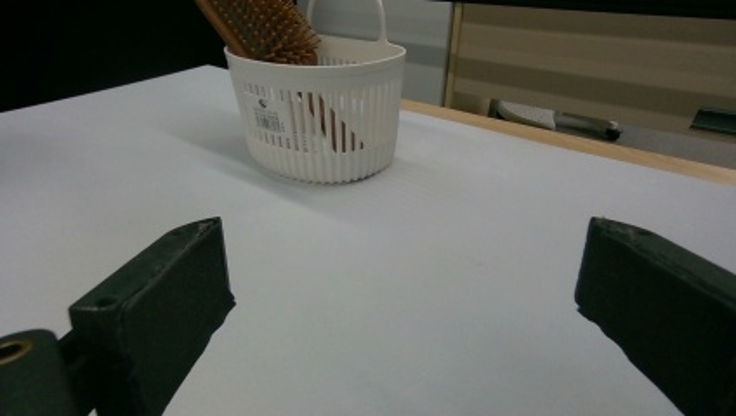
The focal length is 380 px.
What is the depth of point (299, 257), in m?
0.252
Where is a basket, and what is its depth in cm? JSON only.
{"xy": [318, 110], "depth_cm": 28.8}
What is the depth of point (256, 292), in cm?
22.5
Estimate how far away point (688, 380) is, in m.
0.068
